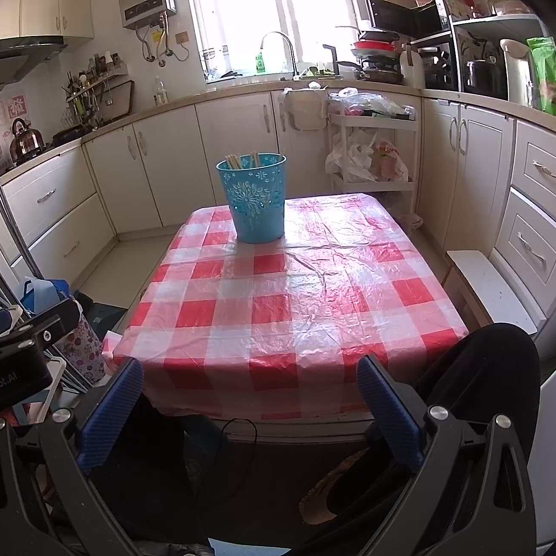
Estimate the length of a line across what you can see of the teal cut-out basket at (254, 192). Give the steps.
Physical span ≈ 10.9 cm
Opposite edges: (226, 198), (284, 198)
Span in the image = 284 - 226 = 58 px
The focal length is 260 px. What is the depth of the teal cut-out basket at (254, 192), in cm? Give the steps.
Depth = focal length * physical span / span in the image = 260 * 10.9 / 58 = 48.9 cm
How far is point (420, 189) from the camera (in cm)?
109.9
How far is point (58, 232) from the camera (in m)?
1.093
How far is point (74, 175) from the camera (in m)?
1.167
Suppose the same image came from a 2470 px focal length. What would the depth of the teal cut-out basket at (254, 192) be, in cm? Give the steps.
Depth = focal length * physical span / span in the image = 2470 * 10.9 / 58 = 464.2 cm
